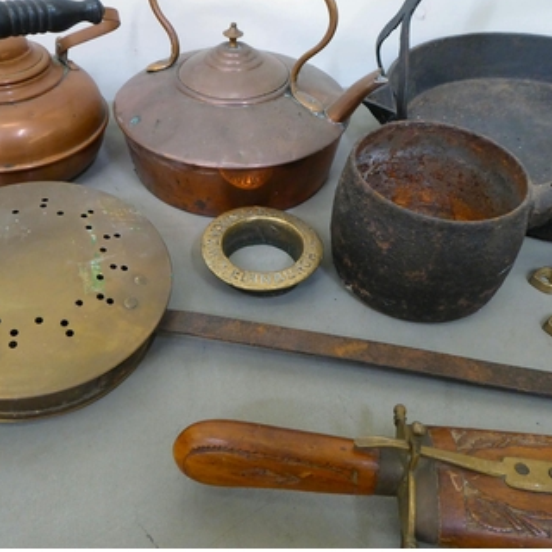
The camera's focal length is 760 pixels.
How far off is the decorative brass ring at (261, 235) from whoever took this picture?
1) 1692 mm 2) 789 mm
2
how far is the decorative brass ring at (261, 235) from the spot at pixel (499, 447) in real life
1) 325 mm 2) 224 mm
1
What depth does the camera see the brass strainer with holes at?
1) 1027 mm 2) 630 mm
2
Which of the two, the spot at pixel (483, 394) or the copper kettle with black handle at (0, 95), is further from the camera?
1) the spot at pixel (483, 394) 2) the copper kettle with black handle at (0, 95)
2
How far into the scene is the spot at pixel (335, 370), counting from the camera?
1) 98 mm 2) 186 mm 3) 676 mm 4) 355 mm
3
Along the viewing direction, how far away is the spot at pixel (133, 437)?
1) 626 mm 2) 1029 mm 3) 1689 mm
1
What's the range from the camera to the spot at pixel (499, 447)?
1) 561 mm 2) 320 mm
1
